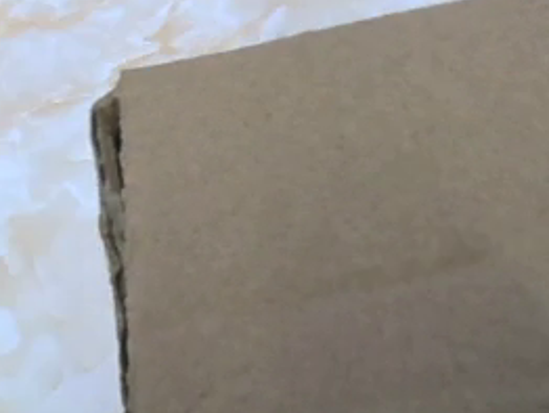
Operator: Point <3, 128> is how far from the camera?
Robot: Looks like 34.5cm.
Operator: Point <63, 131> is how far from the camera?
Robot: Looks like 33.9cm.
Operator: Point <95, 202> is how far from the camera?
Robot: Looks like 31.4cm.
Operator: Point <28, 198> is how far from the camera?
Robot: Looks like 32.0cm.
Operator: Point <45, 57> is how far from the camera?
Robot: Looks like 36.8cm.
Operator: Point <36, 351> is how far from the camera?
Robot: Looks like 27.7cm.
